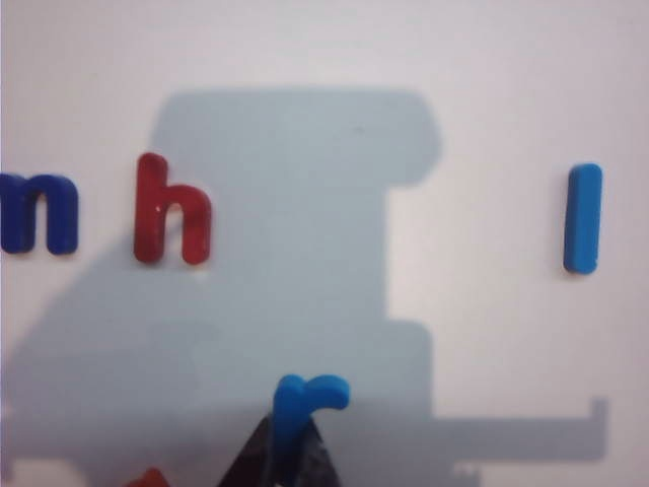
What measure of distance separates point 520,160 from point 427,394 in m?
0.07

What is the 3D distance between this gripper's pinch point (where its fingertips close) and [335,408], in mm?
43

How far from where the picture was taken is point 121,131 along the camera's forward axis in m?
0.14

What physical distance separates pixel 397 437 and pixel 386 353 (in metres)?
0.03

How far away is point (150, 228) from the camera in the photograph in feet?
0.44

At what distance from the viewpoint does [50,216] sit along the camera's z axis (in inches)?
5.25

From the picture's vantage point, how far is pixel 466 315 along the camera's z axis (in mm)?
137

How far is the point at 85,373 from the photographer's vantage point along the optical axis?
13.9 centimetres

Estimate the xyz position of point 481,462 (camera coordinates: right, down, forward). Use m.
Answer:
(0.045, 0.066, 0.139)

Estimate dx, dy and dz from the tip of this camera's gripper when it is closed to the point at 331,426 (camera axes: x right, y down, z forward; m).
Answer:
(0.009, 0.018, 0.043)

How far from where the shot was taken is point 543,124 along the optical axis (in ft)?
0.44

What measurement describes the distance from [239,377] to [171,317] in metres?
0.03

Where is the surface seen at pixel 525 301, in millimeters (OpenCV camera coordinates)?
(58, 18, 137)

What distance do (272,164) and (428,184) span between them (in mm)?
46

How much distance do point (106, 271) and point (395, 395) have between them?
9.4 centimetres

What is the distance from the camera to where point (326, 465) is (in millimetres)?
81

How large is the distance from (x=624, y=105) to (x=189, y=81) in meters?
0.13

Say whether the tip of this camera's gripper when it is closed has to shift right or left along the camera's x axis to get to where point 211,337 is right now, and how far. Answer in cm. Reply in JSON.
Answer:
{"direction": "left", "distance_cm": 2.7}

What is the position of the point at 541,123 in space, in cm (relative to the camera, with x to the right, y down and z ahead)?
(6.1, -3.5, 13.5)

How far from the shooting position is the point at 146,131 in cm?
13.6

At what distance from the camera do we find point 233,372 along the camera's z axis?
138 millimetres

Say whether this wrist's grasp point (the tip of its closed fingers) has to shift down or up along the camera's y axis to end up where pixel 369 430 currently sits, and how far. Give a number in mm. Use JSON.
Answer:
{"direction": "down", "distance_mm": 19}
